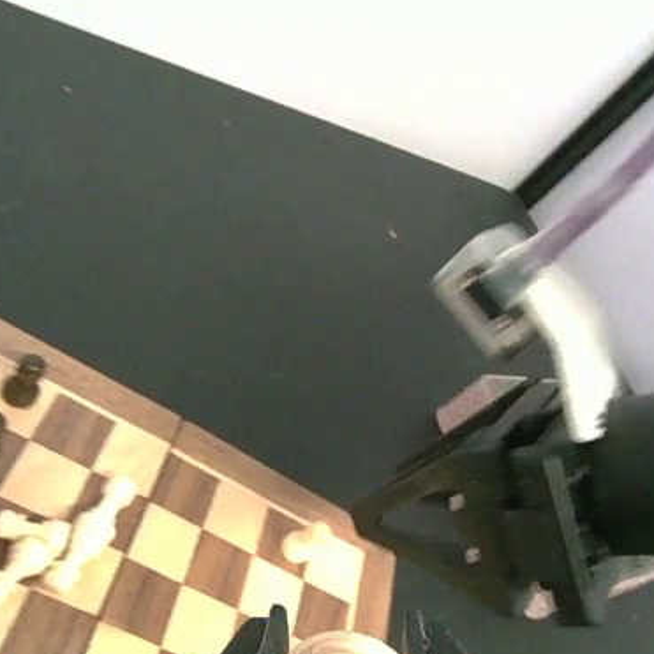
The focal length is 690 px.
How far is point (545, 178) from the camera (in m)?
0.920
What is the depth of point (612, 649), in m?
0.516
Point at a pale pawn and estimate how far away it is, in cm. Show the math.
Position in the image: (96, 527)
Endpoints: (59, 591), (121, 477)
Size in the image = √((121 - 59)² + (591 - 477)²) = 130 px
Actual size ≈ 5.5 cm
Depth = focal length · actual size / size in the image = 690 · 5.5 / 130 = 29.2 cm
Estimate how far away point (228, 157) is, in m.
0.554
